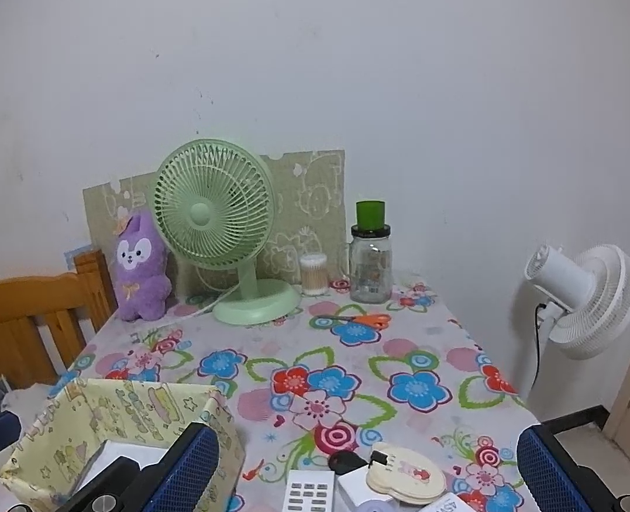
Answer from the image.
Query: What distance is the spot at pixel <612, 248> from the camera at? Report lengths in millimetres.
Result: 608 mm
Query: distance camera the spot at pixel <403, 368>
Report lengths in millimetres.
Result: 463 mm
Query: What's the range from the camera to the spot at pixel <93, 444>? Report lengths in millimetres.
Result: 321 mm
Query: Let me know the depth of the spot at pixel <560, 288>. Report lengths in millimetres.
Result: 647 mm
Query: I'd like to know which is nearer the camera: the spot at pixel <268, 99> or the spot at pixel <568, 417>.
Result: the spot at pixel <268, 99>
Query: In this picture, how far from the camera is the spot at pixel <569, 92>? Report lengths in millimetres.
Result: 678 mm
